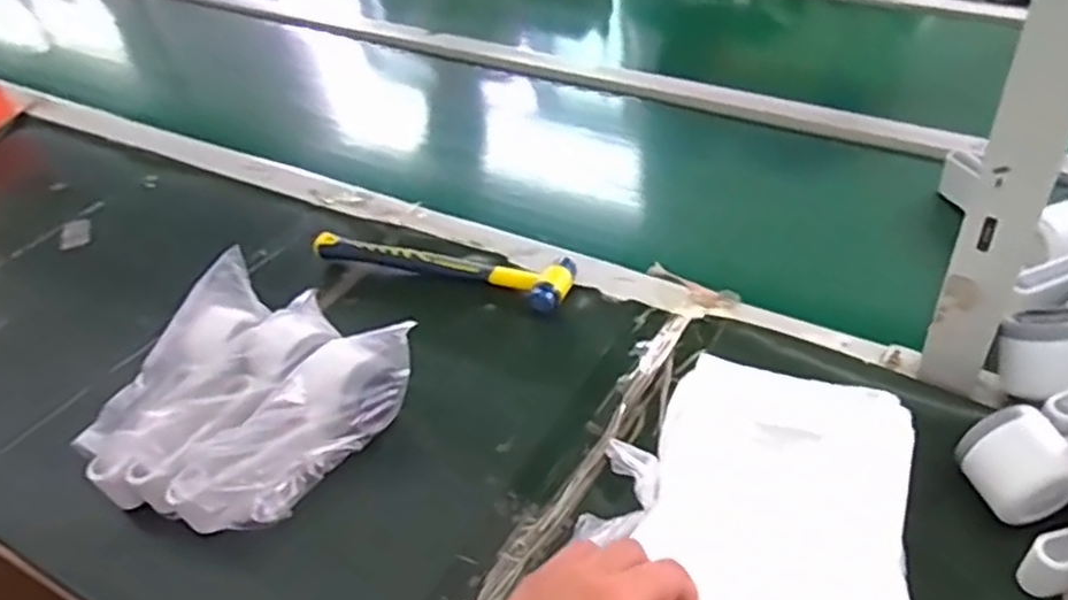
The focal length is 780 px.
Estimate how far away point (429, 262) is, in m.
0.678
